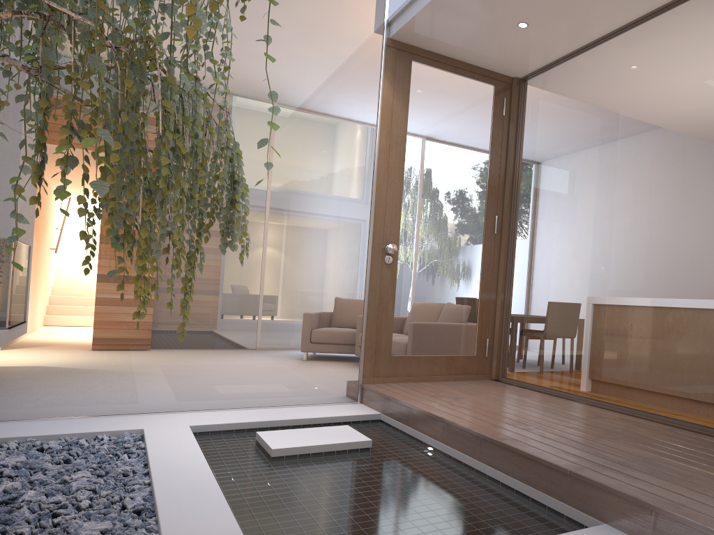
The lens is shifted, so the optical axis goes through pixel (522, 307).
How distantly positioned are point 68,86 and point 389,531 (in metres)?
3.05

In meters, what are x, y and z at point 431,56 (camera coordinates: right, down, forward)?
(-0.70, -1.86, 4.35)

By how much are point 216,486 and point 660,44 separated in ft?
10.7

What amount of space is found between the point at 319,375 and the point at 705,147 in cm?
282

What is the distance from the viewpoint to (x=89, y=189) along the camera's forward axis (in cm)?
324

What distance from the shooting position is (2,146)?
9.93ft

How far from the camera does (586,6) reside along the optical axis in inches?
141

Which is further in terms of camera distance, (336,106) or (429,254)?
(429,254)

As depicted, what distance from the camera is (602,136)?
3.92 m

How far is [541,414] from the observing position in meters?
3.37

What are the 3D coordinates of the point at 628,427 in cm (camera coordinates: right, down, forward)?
(58, 64, 312)

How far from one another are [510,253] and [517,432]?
2179 millimetres

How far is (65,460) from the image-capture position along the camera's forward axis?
8.48 ft

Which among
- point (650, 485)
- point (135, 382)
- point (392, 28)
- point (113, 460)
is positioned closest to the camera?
point (650, 485)

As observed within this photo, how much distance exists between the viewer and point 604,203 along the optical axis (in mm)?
3859

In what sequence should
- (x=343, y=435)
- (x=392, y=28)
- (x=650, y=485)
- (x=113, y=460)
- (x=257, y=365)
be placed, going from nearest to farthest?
(x=650, y=485), (x=113, y=460), (x=343, y=435), (x=257, y=365), (x=392, y=28)

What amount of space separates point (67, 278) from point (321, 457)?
1.78 metres

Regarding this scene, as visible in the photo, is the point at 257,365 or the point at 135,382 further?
the point at 257,365

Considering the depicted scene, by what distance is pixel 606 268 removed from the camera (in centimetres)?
381

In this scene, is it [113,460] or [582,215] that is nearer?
[113,460]

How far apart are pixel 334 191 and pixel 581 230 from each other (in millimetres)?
1718

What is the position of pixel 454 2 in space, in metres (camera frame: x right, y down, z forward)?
(-0.45, -1.88, 3.62)

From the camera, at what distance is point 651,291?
137 inches
